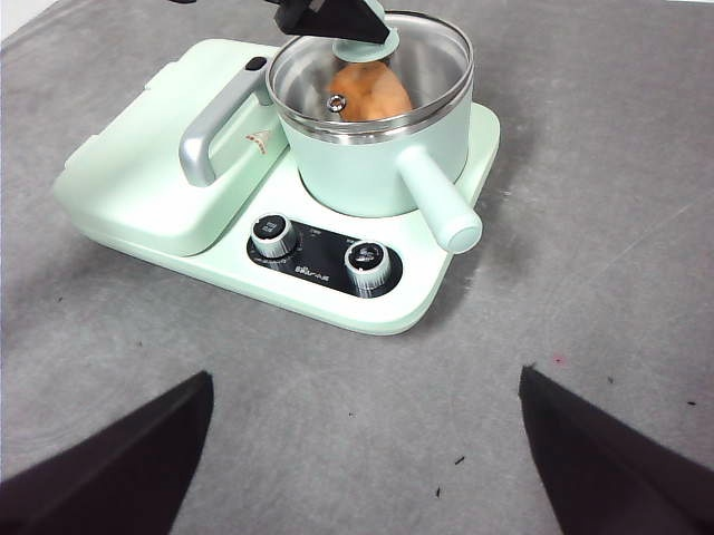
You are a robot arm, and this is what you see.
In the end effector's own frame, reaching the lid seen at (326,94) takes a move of 3.3 cm to the left, 5.4 cm up and 33.0 cm forward.
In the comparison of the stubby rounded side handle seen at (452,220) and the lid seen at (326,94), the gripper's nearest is the stubby rounded side handle.
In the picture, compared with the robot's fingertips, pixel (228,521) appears lower.
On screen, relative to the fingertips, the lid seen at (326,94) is higher.
